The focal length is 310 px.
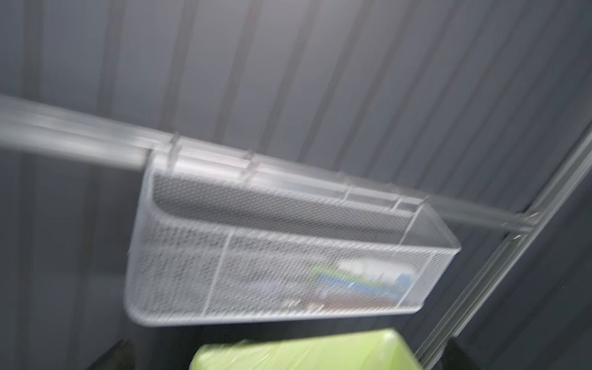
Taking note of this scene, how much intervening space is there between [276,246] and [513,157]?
511mm

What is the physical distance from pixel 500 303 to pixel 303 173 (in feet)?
2.09

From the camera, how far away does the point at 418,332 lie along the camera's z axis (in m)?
0.81

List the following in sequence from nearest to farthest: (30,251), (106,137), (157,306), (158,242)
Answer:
(158,242) < (157,306) < (106,137) < (30,251)

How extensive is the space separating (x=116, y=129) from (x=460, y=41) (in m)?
0.42

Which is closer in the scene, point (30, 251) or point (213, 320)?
point (213, 320)

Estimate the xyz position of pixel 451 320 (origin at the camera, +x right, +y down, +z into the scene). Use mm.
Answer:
(400, 326, 812)

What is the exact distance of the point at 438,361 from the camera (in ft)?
2.73

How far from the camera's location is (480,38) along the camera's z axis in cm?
41.2

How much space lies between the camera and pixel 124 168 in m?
0.33

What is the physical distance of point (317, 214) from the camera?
1.404ft

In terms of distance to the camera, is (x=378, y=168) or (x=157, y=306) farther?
(x=378, y=168)

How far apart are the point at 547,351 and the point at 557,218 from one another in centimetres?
25.6

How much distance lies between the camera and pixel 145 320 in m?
0.27

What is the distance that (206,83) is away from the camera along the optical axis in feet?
1.03

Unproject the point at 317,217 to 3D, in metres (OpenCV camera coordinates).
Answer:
(0.029, 0.042, 0.431)

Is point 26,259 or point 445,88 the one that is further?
point 445,88

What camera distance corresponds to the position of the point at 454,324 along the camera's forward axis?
0.81 meters

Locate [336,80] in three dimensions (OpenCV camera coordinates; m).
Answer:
(0.047, -0.115, 0.365)

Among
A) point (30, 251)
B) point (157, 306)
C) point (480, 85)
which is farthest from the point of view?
point (480, 85)

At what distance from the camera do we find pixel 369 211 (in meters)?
0.46

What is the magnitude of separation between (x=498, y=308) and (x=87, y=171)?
0.86 metres

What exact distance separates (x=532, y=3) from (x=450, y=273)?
512 mm
